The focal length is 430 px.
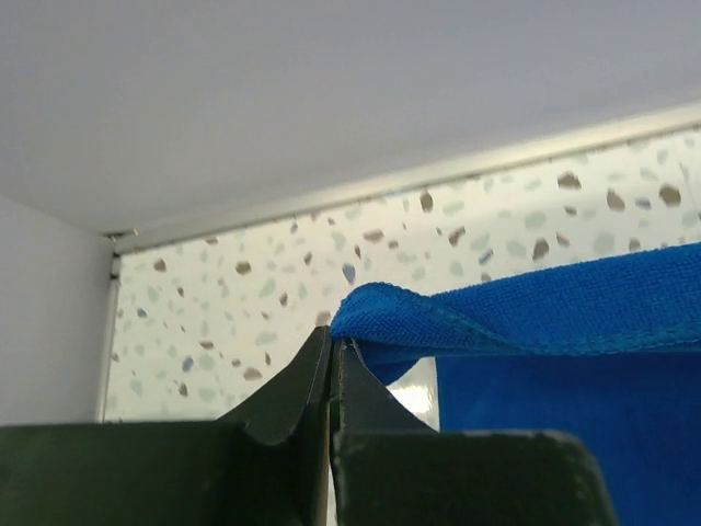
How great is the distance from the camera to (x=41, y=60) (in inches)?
11.61

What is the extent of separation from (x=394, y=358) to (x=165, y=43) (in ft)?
0.896

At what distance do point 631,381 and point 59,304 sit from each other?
1.936 feet

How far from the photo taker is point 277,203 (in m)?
0.478

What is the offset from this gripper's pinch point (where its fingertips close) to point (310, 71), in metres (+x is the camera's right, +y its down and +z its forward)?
(-0.028, -0.172, 0.174)

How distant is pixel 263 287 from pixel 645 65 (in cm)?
39.3

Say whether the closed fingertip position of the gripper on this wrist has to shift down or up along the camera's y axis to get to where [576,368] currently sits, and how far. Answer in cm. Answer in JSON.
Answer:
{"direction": "down", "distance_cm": 5.6}

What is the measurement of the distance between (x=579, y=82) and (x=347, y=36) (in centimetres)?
19.7

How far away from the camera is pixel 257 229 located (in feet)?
1.559

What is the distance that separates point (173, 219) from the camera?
52.1 centimetres

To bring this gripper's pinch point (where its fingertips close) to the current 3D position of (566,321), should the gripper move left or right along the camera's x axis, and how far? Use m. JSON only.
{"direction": "right", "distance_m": 0.074}

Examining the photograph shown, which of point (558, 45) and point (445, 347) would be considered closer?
point (445, 347)

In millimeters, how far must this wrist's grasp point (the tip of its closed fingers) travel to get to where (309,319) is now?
278

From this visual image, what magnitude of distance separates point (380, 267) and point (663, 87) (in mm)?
291

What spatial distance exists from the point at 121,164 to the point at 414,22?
1.013 feet

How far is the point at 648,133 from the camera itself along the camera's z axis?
370 millimetres

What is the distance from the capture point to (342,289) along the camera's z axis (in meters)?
0.420

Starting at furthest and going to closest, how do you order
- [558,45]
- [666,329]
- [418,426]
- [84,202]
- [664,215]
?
[84,202] > [664,215] > [558,45] > [666,329] > [418,426]

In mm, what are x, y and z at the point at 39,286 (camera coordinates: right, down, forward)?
(-362, 23, 481)

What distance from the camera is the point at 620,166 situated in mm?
369

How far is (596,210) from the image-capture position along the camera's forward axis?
365mm

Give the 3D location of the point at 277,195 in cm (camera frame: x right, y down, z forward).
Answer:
(-9.0, -8.0, 48.0)

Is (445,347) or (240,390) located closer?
(445,347)

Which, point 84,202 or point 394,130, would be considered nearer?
point 394,130

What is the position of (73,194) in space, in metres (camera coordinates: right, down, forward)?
(-0.311, -0.079, 0.464)

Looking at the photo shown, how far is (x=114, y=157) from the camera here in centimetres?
40.5

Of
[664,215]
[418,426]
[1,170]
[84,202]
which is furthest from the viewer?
[84,202]
